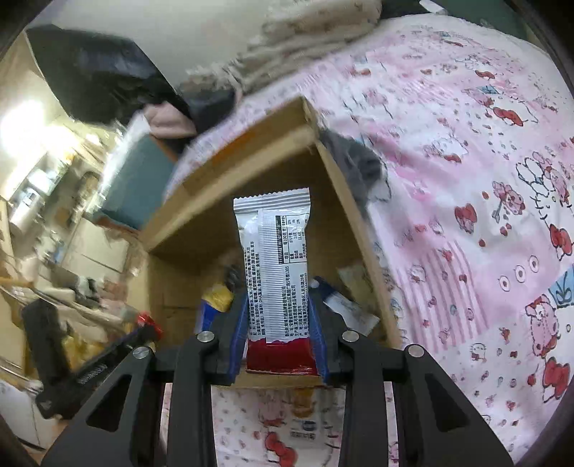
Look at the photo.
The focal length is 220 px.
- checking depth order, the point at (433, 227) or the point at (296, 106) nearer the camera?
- the point at (433, 227)
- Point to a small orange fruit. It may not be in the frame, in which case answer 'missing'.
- missing
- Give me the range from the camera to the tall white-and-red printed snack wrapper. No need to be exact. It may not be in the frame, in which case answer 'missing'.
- ~120 mm
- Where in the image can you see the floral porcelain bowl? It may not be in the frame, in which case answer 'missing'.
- missing
